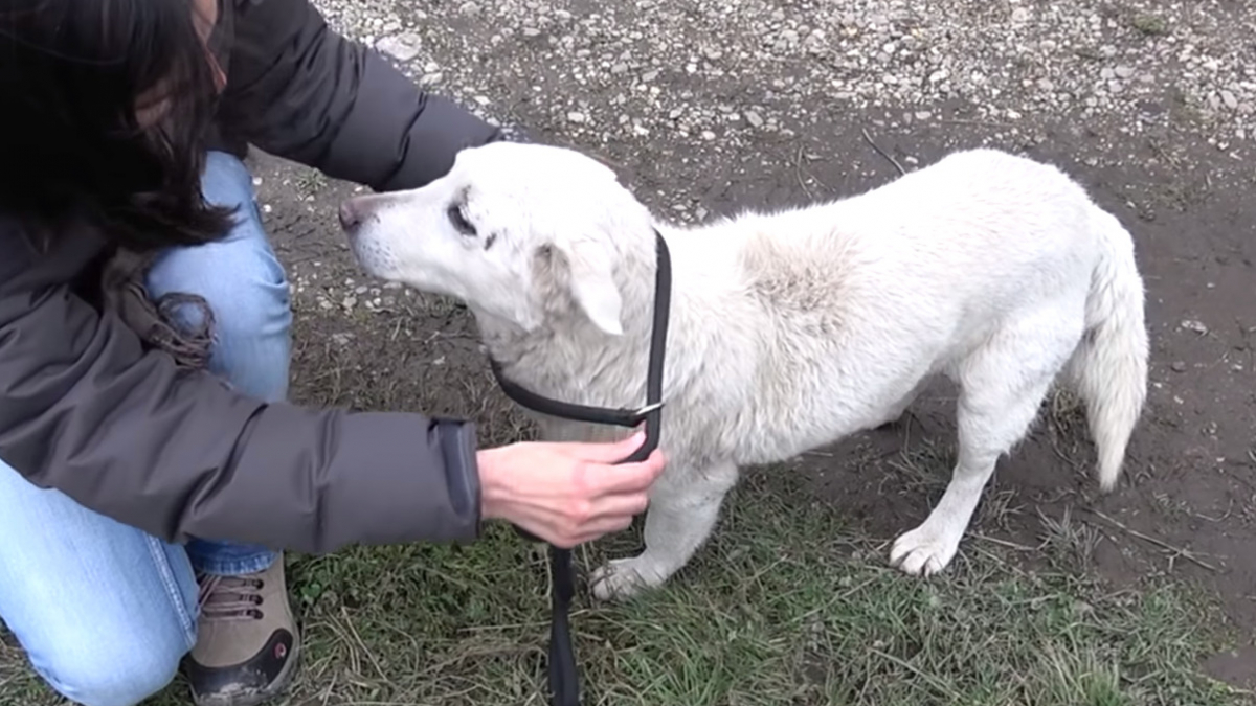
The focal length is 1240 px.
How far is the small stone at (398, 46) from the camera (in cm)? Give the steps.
Endpoints: (376, 48), (420, 37)
Actual size ≈ 14.7 cm
Apparent size = √((420 − 376)² + (48 − 37)²) = 45 px
Depth = focal length × actual size ÷ apparent size = 1240 × 14.7 ÷ 45 = 405.1 cm
